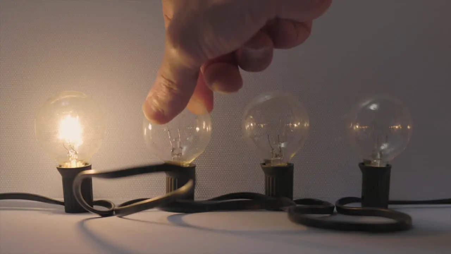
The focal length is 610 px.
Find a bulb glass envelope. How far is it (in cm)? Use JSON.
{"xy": [70, 128], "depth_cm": 36.5}
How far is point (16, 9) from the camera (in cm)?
40.0
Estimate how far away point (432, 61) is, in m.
0.414
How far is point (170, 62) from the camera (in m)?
0.299
